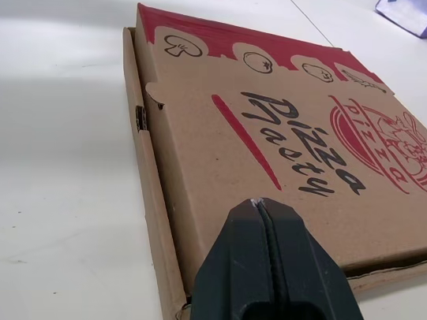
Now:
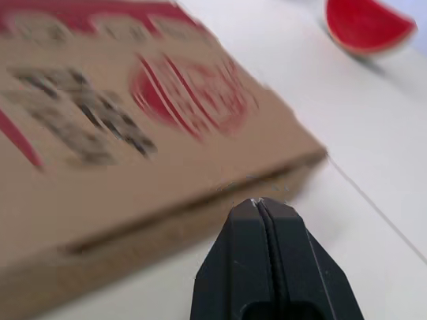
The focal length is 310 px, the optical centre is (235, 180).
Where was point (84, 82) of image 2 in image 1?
[296, 113]
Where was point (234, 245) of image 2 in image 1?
on the gripper
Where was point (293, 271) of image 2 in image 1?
on the gripper
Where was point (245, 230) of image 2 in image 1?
on the gripper
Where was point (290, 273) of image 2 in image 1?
on the gripper
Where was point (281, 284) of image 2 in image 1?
on the gripper
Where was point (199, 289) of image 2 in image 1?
on the gripper
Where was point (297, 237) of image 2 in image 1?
on the gripper
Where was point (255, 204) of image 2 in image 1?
on the gripper
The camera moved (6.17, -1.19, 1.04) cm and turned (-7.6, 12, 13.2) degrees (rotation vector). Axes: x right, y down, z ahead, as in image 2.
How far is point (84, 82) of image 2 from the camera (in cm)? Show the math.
Match in image 1: (296, 113)
Lens distortion: small
With the camera's turn undone = (296, 113) rotated by (7.6, -12, -13.2) degrees = (210, 65)
Parallax in x = 210 - 84 = 126 px
Pixels from centre = 210 - 235 = -25 px
Depth = (focal length · move right - pixels from centre · move ahead) / parallax = (310 · 6.17 - (-25) · 1.04) / 126 = (1912.7 - (-26)) / 126 = 1938.7 / 126 = 15.4 cm
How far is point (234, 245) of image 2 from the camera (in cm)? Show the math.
Match in image 1: it moves with the camera, so can't triangulate
Depth ≈ 6.6 cm
